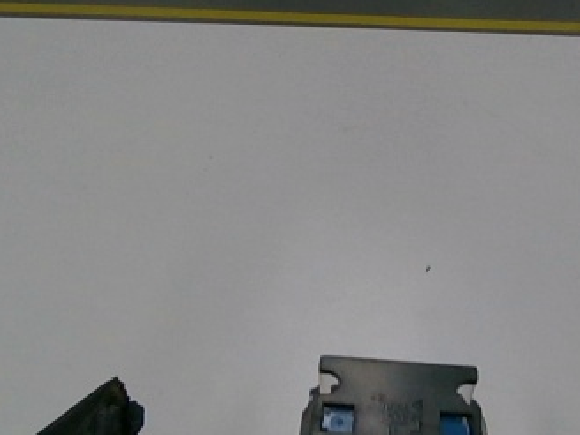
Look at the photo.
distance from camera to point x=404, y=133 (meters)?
0.380 meters.
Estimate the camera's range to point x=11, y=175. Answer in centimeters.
36.7 centimeters.
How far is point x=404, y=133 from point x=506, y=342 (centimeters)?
15.0 centimeters.
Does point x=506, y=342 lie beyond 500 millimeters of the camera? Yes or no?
No.
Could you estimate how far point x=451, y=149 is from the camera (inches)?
14.5 inches.
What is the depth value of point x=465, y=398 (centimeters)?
14.6 centimeters.
